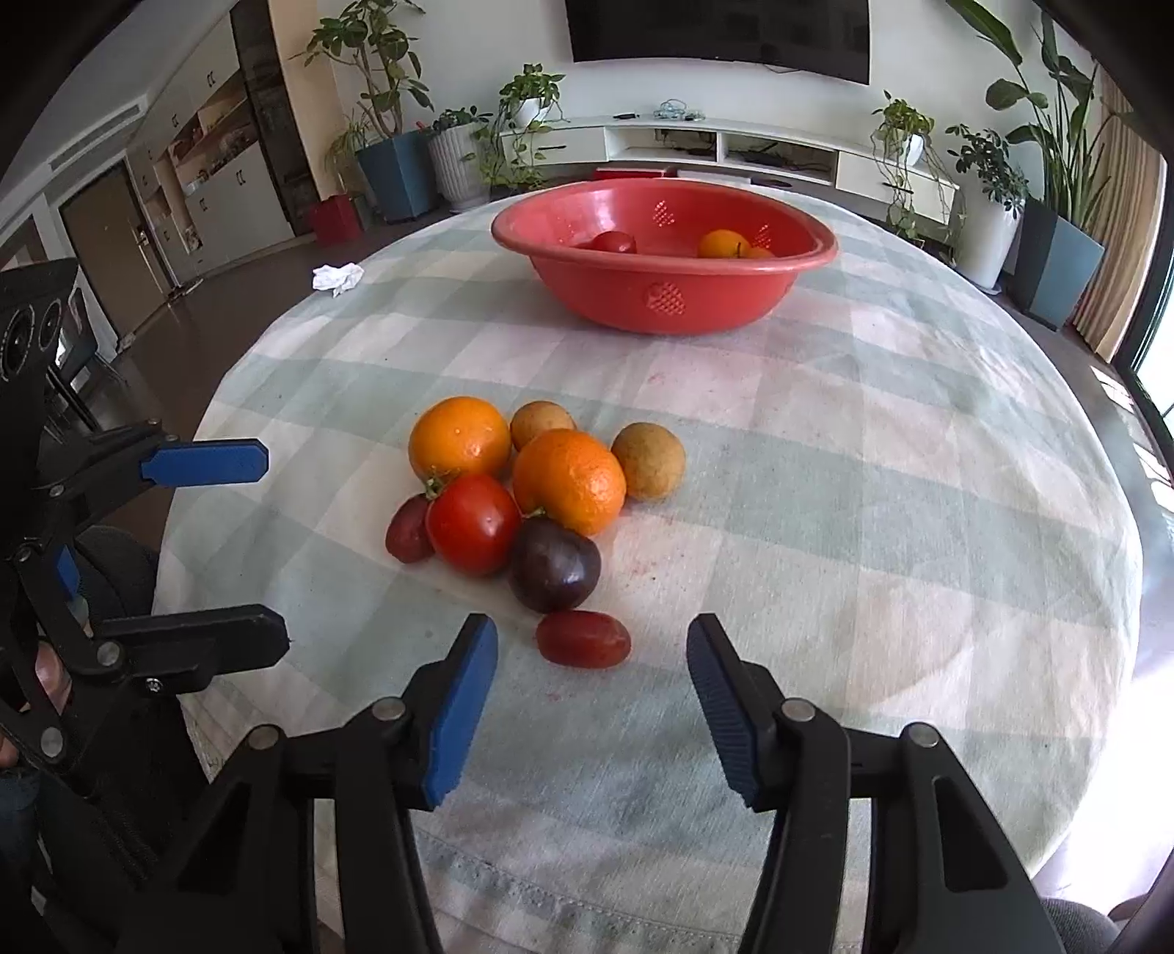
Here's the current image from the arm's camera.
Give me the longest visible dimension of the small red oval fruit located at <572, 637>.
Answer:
2.7 centimetres
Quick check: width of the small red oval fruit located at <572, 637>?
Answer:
1.6 centimetres
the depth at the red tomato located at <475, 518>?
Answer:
13.5 centimetres
